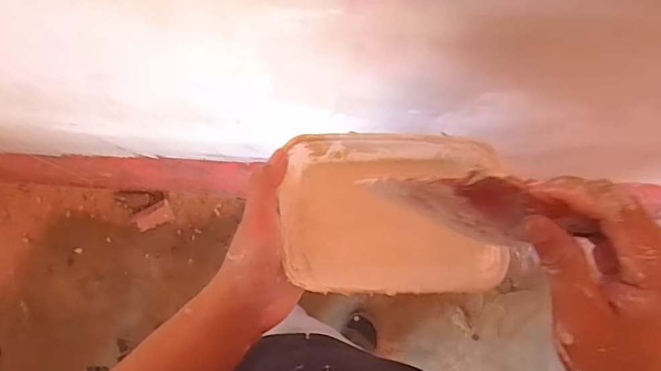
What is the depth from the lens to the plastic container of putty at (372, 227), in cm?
38.4
